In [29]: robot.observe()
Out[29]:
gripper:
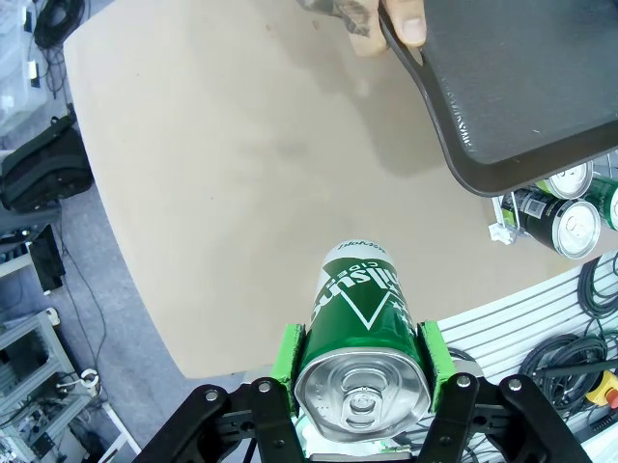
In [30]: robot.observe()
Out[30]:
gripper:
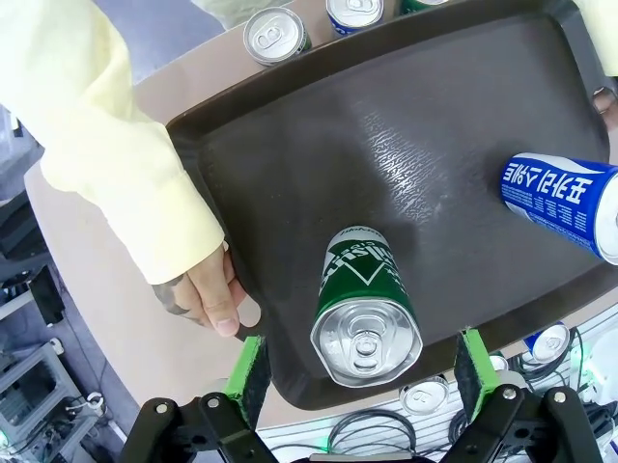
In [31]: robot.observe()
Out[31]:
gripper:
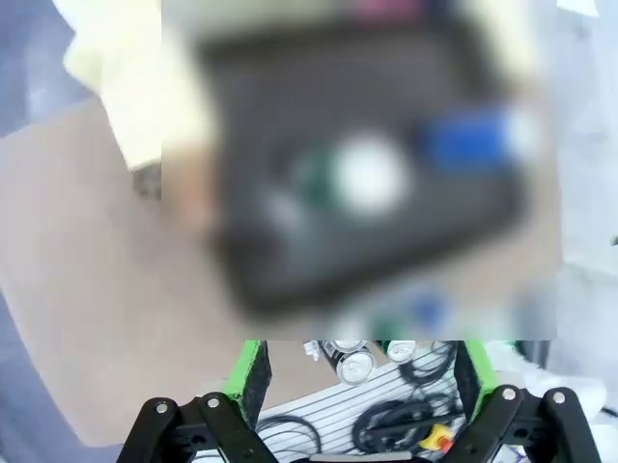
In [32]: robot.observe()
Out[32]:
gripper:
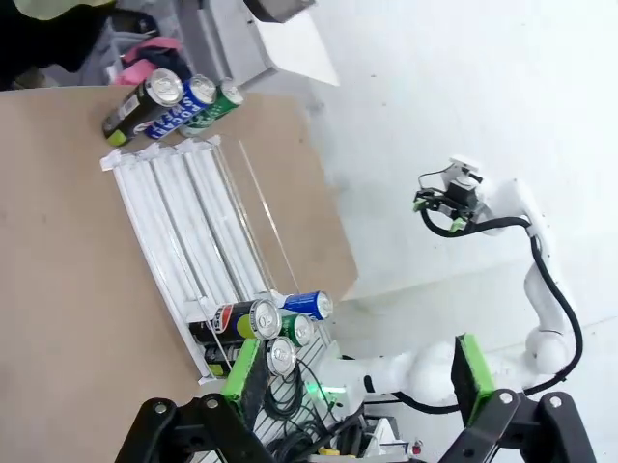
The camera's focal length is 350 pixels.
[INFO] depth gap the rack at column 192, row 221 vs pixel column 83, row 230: 6.4 in
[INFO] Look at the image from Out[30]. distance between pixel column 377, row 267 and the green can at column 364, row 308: 1.4 in
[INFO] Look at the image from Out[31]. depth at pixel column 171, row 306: 20.3 in
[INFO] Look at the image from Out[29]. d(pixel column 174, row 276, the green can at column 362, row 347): 16.5 in
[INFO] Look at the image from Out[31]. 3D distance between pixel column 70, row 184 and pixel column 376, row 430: 33.8 in
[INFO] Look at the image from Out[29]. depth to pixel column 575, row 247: 9.9 in
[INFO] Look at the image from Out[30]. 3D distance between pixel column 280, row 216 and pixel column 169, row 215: 3.7 in
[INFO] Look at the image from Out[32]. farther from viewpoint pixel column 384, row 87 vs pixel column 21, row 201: Pixel column 384, row 87
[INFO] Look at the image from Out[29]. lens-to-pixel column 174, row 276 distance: 18.5 in
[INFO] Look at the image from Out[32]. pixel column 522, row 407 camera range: 3.4 in
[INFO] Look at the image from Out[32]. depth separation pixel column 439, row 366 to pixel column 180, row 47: 31.3 in
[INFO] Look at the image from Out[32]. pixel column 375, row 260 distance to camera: 81.0 in
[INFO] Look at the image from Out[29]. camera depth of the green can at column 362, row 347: 4.3 in
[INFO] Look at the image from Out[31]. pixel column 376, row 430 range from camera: 31.1 in
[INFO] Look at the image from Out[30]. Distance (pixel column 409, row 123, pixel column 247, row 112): 5.0 in
